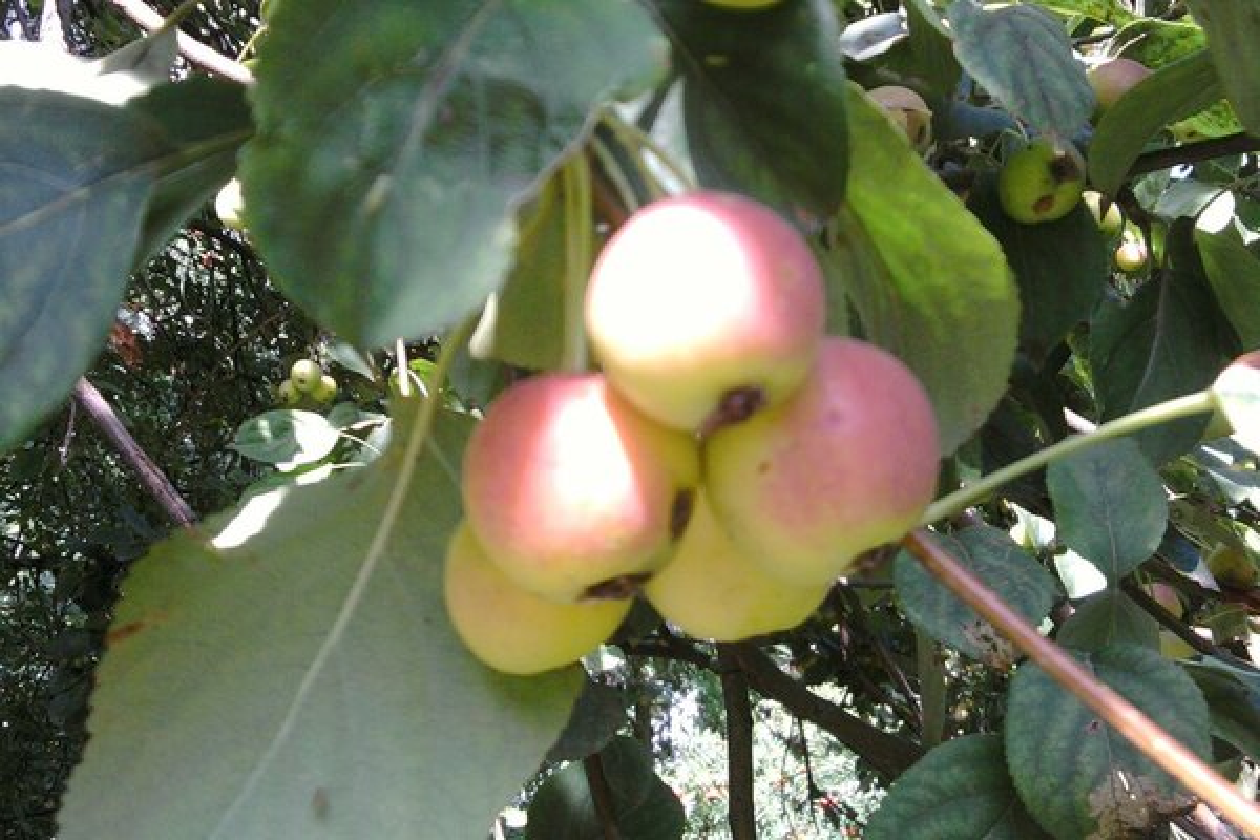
depth of the point at <759, 383> Answer: 18.1 cm.
depth of the small unripe apple at <828, 465> Answer: 18.2 cm.
depth of the point at <542, 259> Answer: 22.6 cm.
depth of the fruit stem at <1065, 450> Answer: 22.1 cm.
depth of the apple cluster at <685, 448> Answer: 18.9 cm.
depth of the green leaf at <311, 675> Answer: 22.1 cm.
